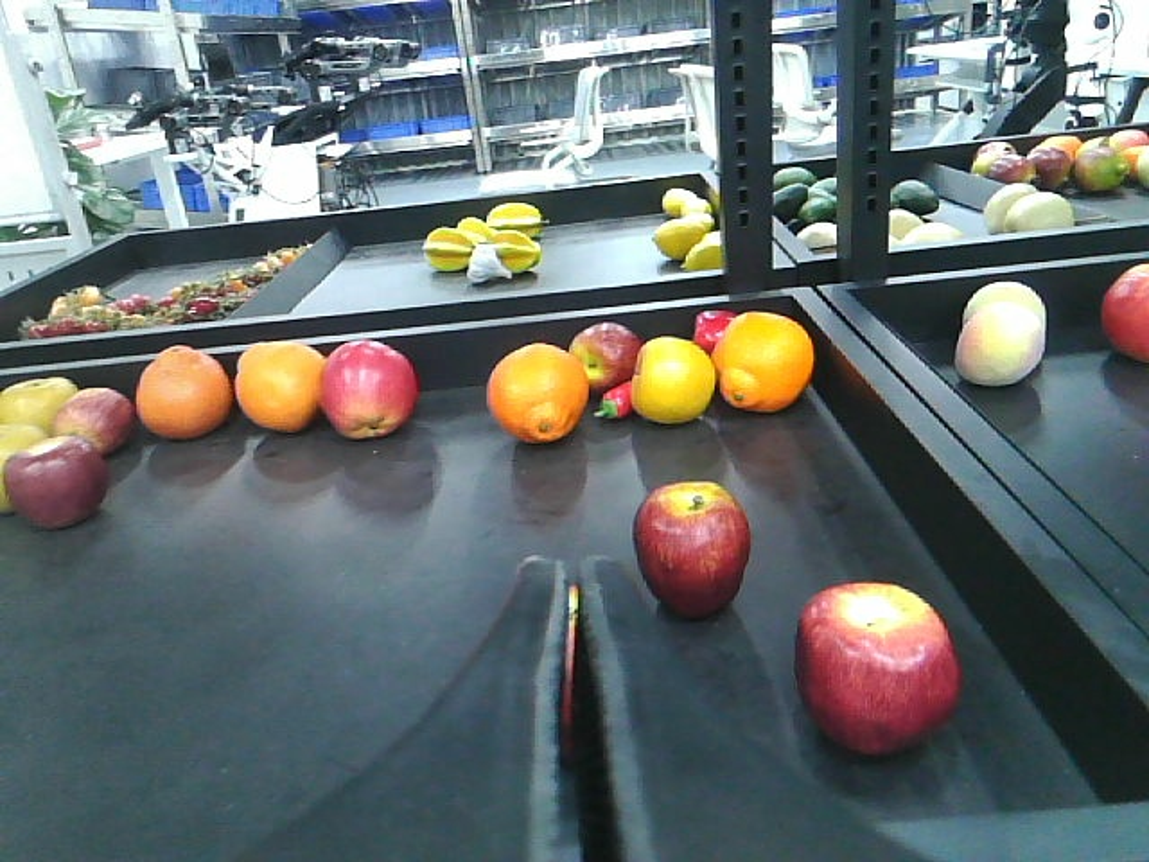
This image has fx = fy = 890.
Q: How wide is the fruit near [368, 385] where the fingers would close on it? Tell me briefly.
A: About 9.5 centimetres, judging by the image.
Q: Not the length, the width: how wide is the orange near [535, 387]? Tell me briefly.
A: The orange near [535, 387]: about 9.3 centimetres.
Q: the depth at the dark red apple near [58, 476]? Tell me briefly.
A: Maybe 76.3 centimetres.
